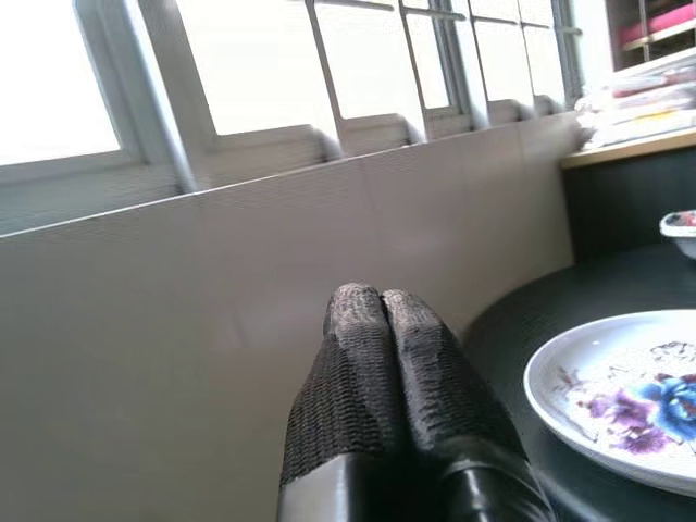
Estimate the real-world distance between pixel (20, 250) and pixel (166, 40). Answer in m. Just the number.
0.239

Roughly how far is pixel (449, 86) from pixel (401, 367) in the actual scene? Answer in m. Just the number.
0.821

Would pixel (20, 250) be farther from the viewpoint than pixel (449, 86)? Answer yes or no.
no

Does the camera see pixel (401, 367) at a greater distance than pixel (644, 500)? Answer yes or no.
no

